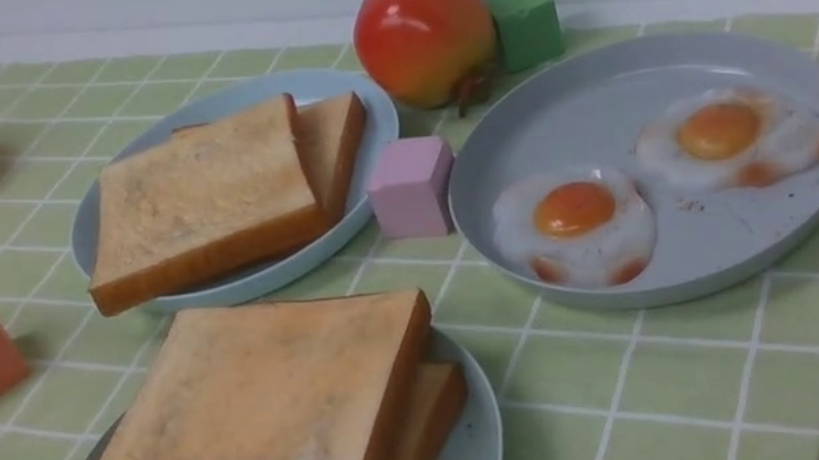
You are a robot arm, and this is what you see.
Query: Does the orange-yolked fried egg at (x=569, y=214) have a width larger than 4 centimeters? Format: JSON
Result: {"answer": true}
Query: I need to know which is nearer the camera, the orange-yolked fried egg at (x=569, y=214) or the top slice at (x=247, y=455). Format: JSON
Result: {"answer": "top slice"}
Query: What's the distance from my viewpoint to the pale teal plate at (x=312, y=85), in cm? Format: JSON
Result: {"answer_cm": 69.0}
